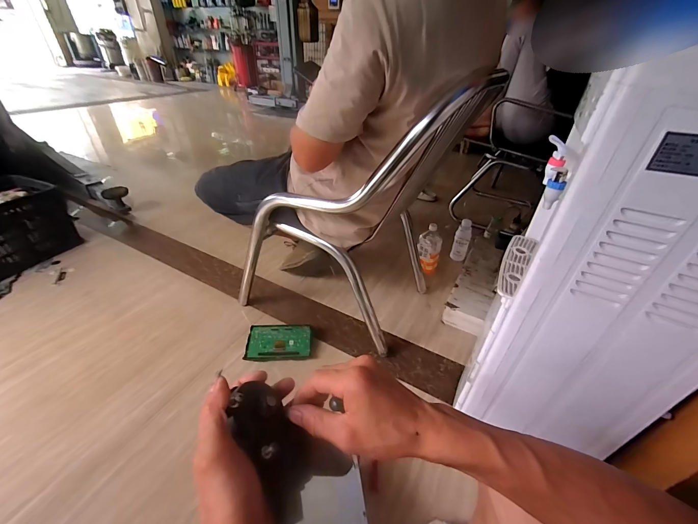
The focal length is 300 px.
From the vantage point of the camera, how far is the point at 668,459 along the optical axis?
1.423 feet

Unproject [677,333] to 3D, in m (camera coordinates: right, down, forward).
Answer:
(0.410, 0.089, 0.377)

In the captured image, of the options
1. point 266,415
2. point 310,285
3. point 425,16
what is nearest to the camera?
point 266,415

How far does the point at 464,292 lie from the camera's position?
3.515 feet

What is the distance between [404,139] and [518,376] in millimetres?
476

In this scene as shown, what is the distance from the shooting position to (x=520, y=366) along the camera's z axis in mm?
534

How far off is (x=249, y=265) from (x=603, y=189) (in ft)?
2.849

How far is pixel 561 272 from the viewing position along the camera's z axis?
0.420 metres

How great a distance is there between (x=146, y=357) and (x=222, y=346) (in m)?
0.235

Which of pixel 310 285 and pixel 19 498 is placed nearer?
pixel 19 498

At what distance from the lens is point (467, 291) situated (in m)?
1.076

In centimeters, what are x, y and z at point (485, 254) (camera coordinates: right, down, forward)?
(54.4, -2.9, 120.3)

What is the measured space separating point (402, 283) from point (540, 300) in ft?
2.592

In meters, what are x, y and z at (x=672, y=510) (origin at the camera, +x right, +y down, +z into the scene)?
(0.247, 0.189, 0.231)

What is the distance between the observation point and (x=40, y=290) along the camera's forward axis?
122.8cm

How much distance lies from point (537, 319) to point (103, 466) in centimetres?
100.8

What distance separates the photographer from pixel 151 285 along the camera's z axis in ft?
4.148

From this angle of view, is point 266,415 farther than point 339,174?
No

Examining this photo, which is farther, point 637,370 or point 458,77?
point 458,77

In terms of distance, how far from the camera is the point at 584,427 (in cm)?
53.4

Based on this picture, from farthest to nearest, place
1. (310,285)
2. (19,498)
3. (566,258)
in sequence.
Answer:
1. (310,285)
2. (19,498)
3. (566,258)

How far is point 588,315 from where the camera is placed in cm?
43.5

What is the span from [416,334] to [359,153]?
2.121 feet
